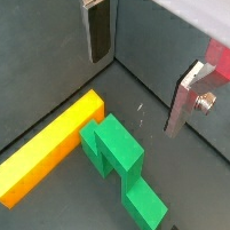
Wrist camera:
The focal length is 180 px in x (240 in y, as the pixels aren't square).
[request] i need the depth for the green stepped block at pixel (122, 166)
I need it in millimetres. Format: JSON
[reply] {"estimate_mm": 207}
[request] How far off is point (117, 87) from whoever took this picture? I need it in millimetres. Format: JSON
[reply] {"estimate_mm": 404}
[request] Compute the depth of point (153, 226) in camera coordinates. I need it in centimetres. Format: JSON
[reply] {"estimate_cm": 22.4}
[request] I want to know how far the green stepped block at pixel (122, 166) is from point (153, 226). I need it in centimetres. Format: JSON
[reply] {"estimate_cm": 7.7}
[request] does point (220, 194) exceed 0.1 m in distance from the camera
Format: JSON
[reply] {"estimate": true}
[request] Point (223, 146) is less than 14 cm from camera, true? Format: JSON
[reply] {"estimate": false}
